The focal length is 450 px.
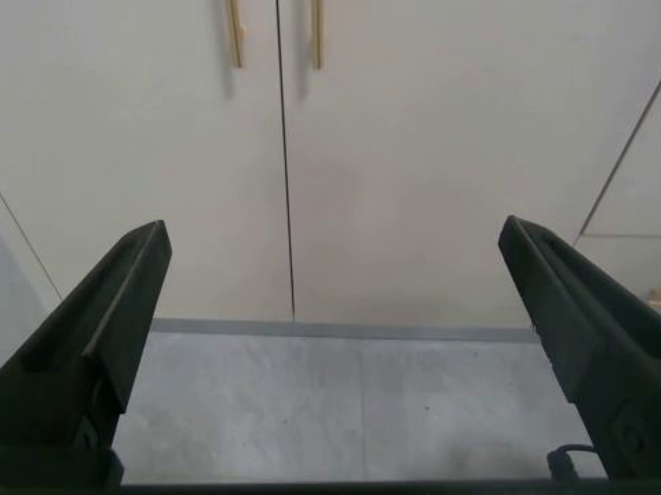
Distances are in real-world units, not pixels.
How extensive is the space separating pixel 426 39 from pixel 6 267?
0.662 m

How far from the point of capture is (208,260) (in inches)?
25.96

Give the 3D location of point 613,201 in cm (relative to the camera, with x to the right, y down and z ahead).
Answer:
(36.6, -6.0, 59.6)

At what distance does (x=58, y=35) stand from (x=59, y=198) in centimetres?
22.4

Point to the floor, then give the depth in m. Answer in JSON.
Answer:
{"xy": [321, 399], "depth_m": 0.767}

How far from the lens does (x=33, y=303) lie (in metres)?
0.702

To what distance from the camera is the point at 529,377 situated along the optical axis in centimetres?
81.7

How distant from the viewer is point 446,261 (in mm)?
669

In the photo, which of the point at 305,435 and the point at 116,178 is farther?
the point at 305,435

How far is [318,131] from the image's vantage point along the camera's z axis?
521mm

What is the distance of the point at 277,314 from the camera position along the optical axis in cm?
74.6

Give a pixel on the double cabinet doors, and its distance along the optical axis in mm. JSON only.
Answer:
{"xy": [285, 151], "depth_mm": 539}

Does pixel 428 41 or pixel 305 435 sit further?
pixel 305 435

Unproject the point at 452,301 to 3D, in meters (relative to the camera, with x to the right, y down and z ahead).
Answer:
(0.194, 0.088, 0.730)

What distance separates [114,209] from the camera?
0.593m

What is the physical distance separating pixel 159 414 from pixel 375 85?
626 millimetres

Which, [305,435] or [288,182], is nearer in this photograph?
[288,182]

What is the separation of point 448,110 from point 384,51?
0.101m

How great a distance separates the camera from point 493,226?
2.045 feet
